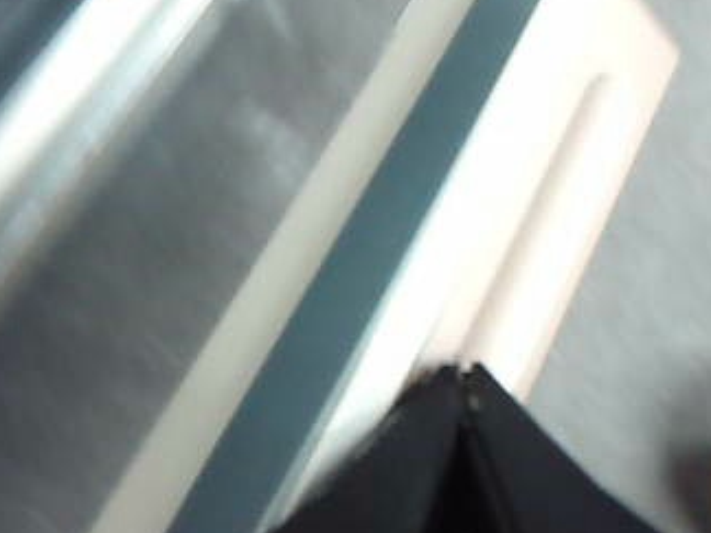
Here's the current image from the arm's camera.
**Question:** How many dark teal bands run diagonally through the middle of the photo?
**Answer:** There is one dark teal band.

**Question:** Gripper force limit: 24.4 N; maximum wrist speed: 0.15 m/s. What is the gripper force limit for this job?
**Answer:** The gripper force limit is 24.4 N.

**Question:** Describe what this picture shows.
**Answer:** A blurry close-up shows pale, white and dark teal bands running diagonally over a grey surface, with a dark gripper at the bottom edge.

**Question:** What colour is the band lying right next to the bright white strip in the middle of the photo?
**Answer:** dark teal

**Question:** Does point (628,108) appear closer to the camera than the point at (486,174) in this picture? (Y/N)
**Answer:** N.

